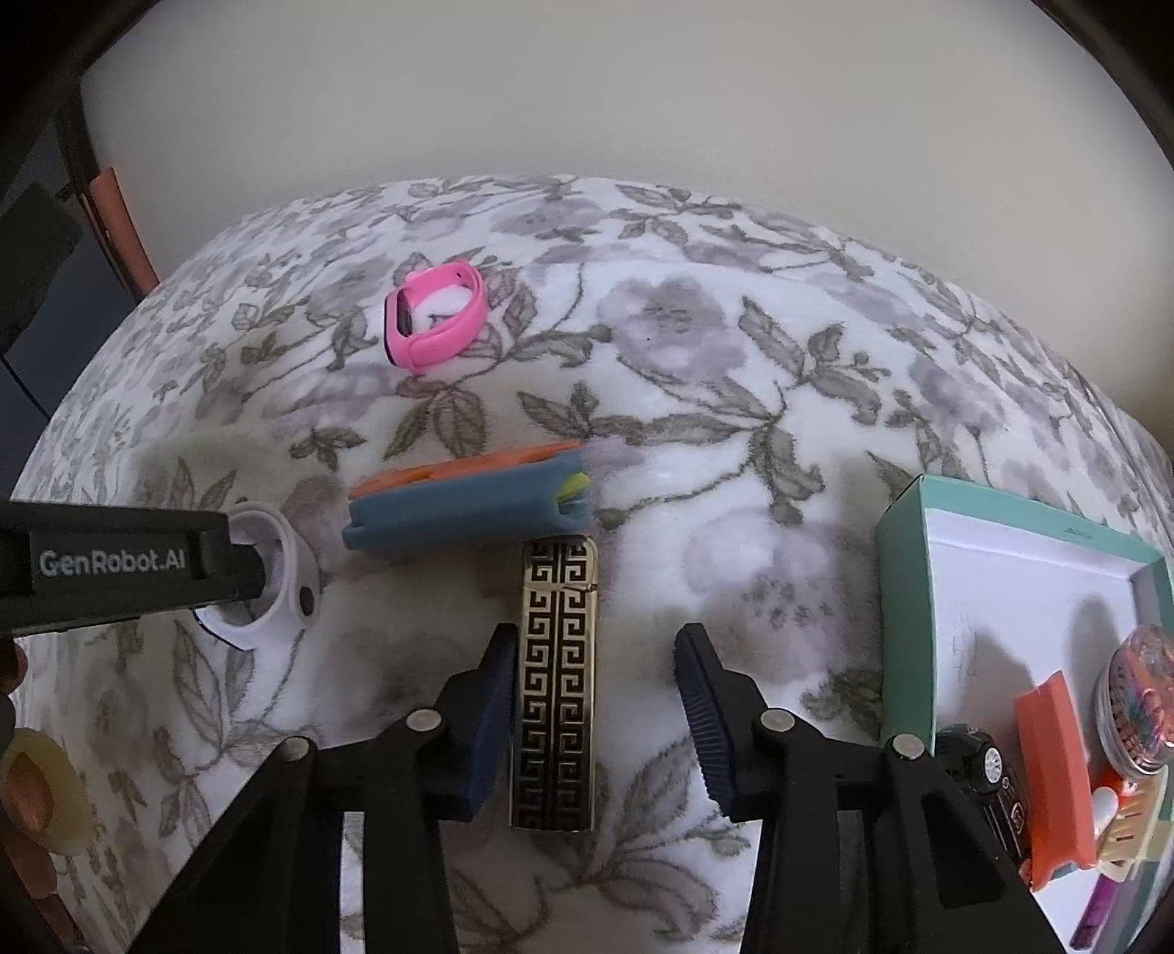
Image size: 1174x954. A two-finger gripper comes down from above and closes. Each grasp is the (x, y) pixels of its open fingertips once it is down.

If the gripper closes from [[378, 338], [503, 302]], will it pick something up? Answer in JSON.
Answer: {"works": true}

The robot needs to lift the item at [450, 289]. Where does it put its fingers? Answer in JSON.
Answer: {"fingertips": [[369, 347], [511, 294]]}

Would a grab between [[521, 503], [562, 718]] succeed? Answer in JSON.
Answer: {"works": false, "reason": "finger_hits_object"}

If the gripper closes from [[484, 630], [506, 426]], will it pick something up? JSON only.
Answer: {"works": true}

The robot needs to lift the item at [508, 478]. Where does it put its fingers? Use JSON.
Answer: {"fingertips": [[468, 450], [475, 605]]}

